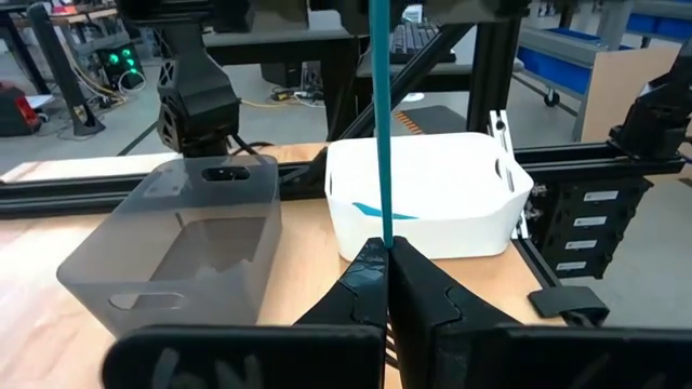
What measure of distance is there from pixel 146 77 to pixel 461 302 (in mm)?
5533

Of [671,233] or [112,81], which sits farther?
[112,81]

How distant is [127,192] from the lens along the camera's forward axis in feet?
1.567

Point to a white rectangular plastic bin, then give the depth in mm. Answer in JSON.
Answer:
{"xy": [434, 220], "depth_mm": 329}

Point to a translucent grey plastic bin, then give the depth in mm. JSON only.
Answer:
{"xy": [162, 249], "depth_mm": 385}

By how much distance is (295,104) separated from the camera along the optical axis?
3.392 metres

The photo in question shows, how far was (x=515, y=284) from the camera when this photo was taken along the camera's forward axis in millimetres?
326

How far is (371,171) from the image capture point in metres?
0.431

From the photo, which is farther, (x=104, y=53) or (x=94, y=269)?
(x=104, y=53)

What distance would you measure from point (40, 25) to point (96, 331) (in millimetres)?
3653

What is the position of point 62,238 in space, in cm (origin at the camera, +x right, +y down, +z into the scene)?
(-35.3, 5.0, 42.6)

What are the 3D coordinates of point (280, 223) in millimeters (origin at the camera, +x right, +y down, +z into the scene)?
(-79, 29, 406)

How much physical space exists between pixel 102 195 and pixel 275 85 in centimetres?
367.8

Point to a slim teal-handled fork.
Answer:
(377, 108)

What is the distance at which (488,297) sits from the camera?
31.6cm

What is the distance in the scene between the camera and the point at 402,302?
7.9 centimetres

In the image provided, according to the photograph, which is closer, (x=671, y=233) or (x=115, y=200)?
(x=115, y=200)

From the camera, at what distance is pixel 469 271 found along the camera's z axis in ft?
1.129

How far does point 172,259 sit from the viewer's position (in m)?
0.381

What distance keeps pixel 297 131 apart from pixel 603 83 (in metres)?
1.972
